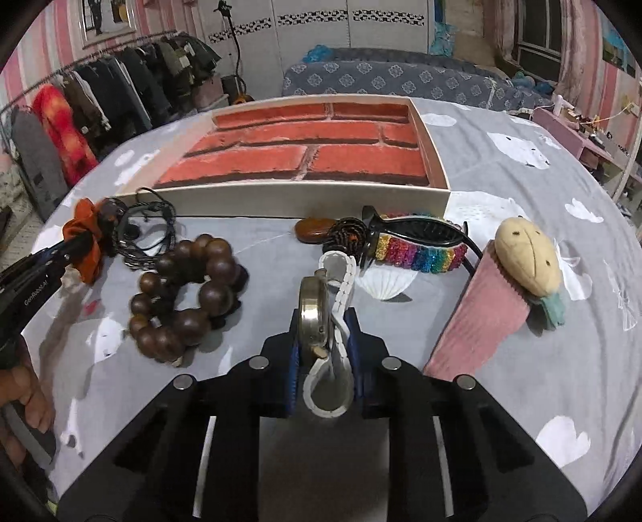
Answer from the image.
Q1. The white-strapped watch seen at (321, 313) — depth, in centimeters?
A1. approx. 9.8 centimeters

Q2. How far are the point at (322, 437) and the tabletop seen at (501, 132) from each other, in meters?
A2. approx. 0.437 meters

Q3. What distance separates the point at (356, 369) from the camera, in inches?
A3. approx. 2.9 inches

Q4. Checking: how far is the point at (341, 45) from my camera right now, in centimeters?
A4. approx. 227.7 centimeters

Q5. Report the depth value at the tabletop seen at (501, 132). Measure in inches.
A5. approx. 10.8 inches

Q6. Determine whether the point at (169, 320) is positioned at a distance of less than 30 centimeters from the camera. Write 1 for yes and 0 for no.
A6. 1

